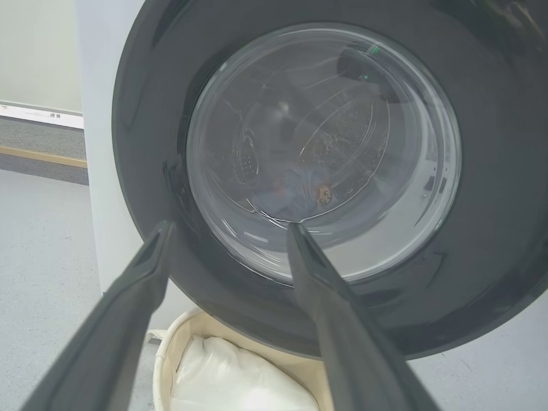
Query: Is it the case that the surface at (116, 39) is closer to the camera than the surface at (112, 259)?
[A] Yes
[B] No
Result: [A]
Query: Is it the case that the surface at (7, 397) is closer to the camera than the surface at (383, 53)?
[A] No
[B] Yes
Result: [A]
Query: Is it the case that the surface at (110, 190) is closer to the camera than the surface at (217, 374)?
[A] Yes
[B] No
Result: [A]
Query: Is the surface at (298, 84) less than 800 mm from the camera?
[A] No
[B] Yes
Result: [B]
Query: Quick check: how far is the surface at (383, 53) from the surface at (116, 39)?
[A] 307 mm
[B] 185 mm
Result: [A]
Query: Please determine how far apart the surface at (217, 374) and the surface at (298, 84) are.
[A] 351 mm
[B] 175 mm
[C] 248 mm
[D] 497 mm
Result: [D]
